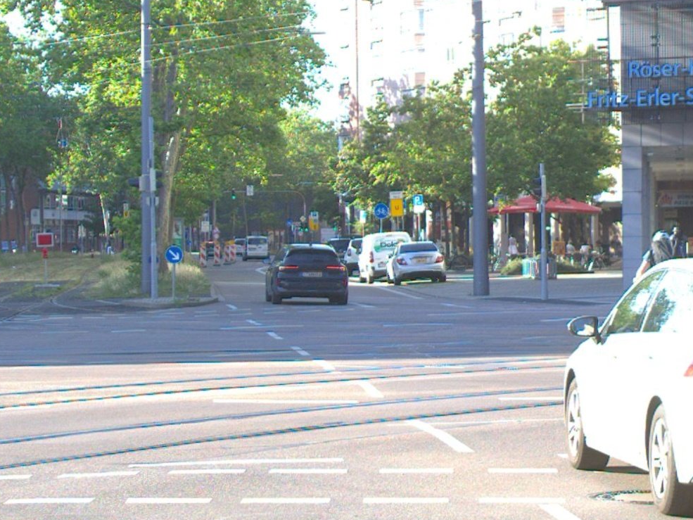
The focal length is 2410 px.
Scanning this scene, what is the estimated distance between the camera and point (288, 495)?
14.7 meters

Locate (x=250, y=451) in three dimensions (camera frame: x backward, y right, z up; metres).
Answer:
(-17.98, -0.72, -1.42)

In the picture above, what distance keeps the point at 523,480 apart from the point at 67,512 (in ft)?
10.7

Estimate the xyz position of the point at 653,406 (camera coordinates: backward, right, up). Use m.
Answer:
(-14.03, 1.79, -0.85)

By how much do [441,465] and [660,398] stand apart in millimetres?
3456

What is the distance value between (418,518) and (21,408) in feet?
33.2

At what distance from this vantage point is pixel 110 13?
6677 centimetres

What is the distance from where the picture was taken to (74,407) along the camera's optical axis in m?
22.6

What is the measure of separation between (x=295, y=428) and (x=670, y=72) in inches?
1741

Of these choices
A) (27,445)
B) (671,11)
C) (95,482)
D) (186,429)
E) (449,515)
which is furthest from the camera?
(671,11)

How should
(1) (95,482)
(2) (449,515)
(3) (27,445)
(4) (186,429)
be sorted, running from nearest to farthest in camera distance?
1. (2) (449,515)
2. (1) (95,482)
3. (3) (27,445)
4. (4) (186,429)

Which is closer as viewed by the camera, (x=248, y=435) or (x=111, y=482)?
(x=111, y=482)

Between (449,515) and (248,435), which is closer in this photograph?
(449,515)

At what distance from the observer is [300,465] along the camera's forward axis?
1661 centimetres

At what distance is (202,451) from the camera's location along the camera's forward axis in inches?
712

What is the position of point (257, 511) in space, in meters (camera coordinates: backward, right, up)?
(-13.82, -0.51, -1.43)

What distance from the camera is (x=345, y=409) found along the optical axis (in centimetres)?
2231

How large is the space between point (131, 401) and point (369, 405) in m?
2.46

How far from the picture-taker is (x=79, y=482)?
15727 mm

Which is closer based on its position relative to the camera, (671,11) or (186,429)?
(186,429)

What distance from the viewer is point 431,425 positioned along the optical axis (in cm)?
2029

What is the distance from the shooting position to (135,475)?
1606 centimetres

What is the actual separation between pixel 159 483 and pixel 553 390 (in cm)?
976
